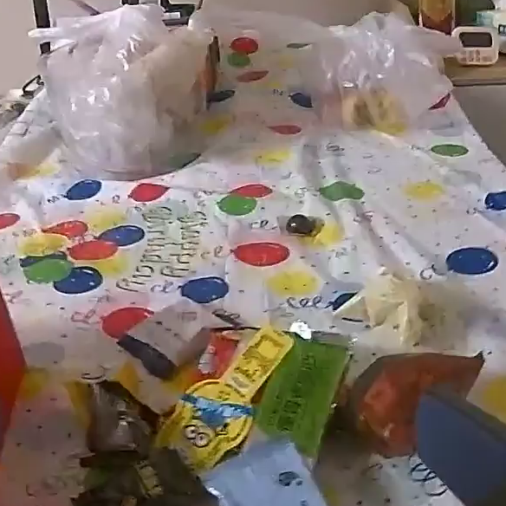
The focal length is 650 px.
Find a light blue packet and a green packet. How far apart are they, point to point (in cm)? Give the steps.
Light blue packet: pixel (269, 495), depth ≈ 33.3 cm
Green packet: pixel (293, 409), depth ≈ 37.5 cm
Offset across the image ≈ 4.2 cm
Depth offset = 37.5 - 33.3 = 4.2 cm
Distance = √(offset across the image² + depth offset²) = √(4.2² + 4.2²) = 5.9 cm
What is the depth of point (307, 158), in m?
0.73
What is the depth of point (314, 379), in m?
0.39
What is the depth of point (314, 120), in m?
0.83
